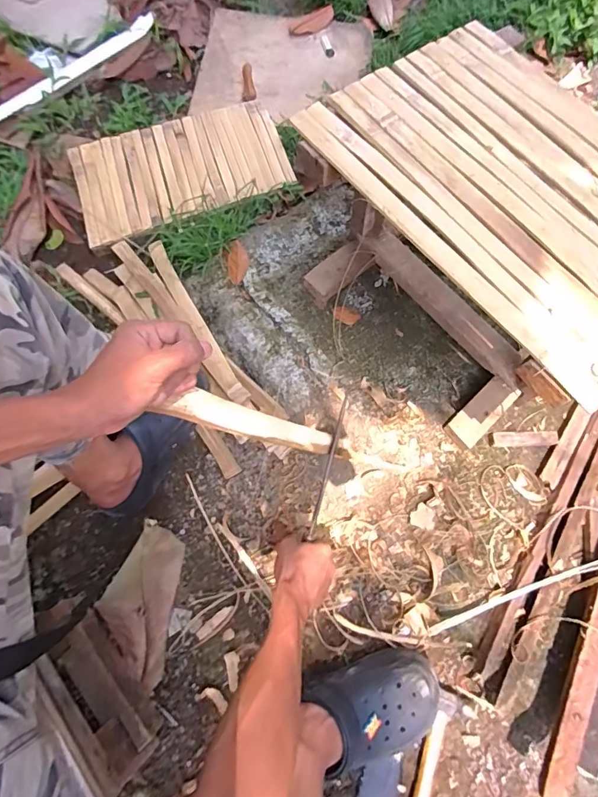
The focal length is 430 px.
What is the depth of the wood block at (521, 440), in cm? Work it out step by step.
Edge pixels: (492, 440), (558, 439)
True size ≈ 12.2 cm
Size in the image = sqrt((558 - 492)^2 + (440 - 439)^2) = 66 px
Distance = focal length * true size / size in the image = 430 * 12.2 / 66 = 79.5 cm
